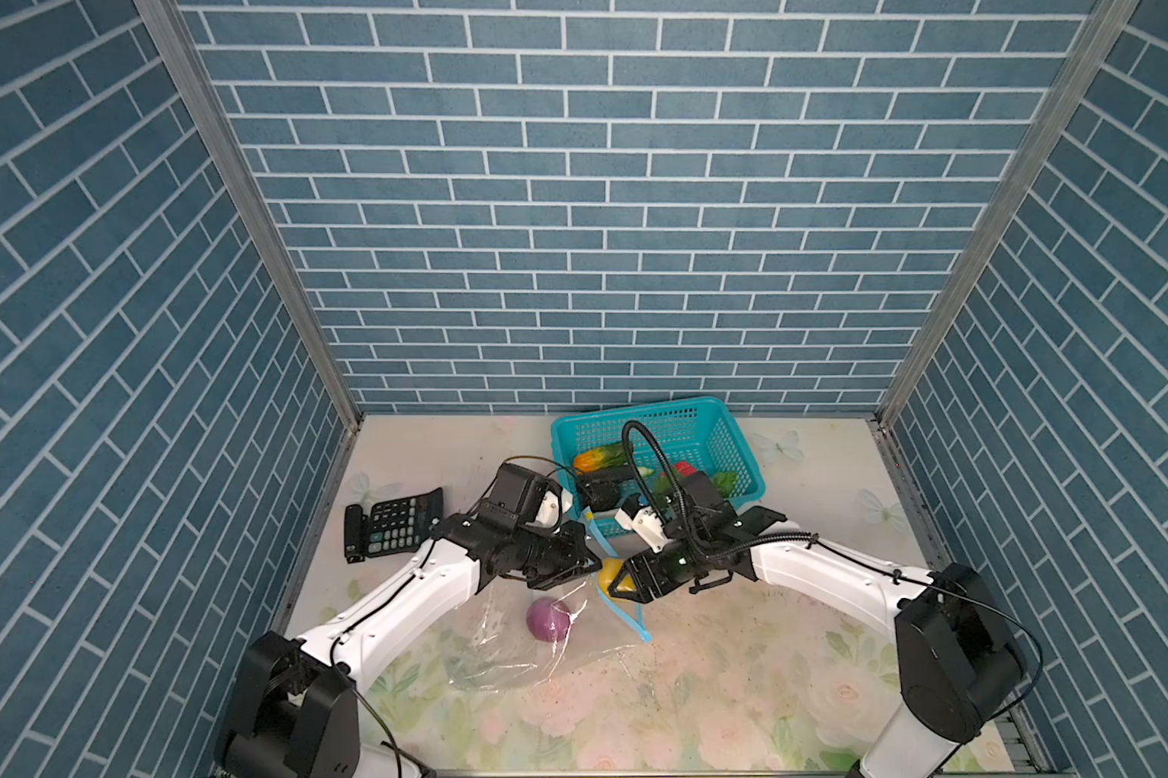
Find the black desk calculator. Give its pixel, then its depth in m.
(385, 516), 1.048 m
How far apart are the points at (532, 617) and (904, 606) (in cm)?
54.5
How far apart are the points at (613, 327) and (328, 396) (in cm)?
62.0
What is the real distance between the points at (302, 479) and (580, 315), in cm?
61.9
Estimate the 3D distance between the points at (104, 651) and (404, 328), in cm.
68.6
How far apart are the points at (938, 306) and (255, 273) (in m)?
1.215
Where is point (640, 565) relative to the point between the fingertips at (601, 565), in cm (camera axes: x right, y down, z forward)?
5.3, -0.9, -5.2
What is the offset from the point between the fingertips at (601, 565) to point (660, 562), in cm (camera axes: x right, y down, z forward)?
8.2, -1.2, -4.7
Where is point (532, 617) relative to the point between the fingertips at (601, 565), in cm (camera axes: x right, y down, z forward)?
-10.6, 8.9, 5.0
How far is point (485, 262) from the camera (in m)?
0.986
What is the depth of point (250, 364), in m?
0.913
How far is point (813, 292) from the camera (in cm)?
103.7
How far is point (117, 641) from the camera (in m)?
0.653
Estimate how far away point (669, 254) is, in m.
0.982
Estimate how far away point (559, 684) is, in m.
0.866
